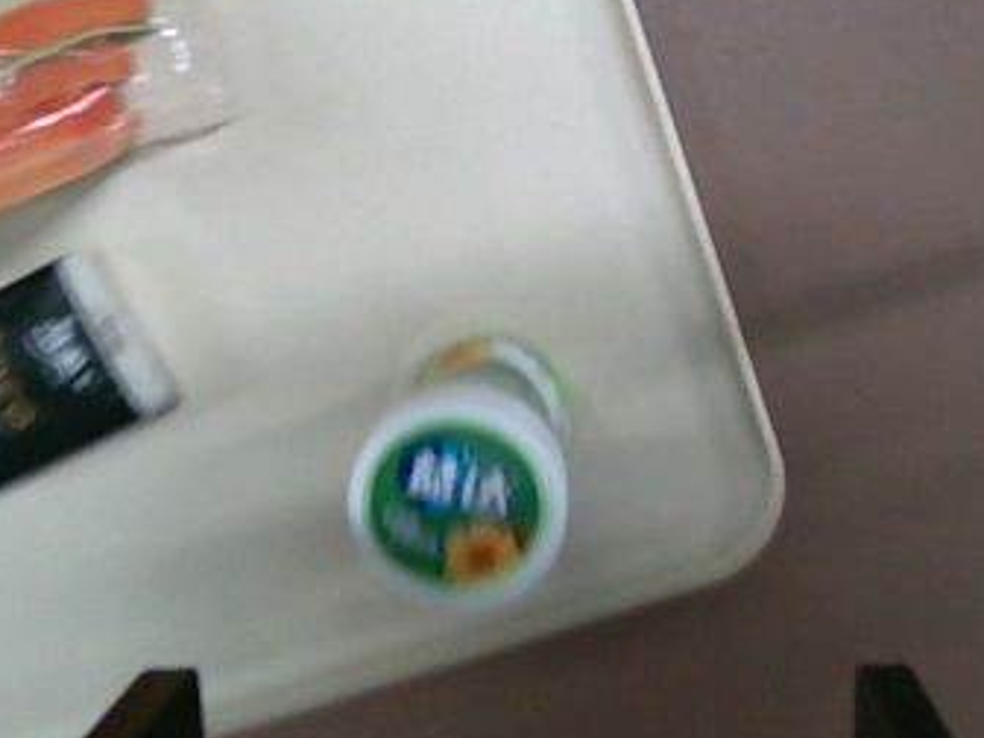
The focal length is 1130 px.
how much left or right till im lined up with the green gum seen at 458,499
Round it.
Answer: Left by 3 cm
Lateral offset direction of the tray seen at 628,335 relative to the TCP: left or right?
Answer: Right
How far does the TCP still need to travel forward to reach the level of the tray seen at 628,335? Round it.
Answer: ~21 cm
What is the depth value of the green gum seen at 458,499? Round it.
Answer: ~27 cm
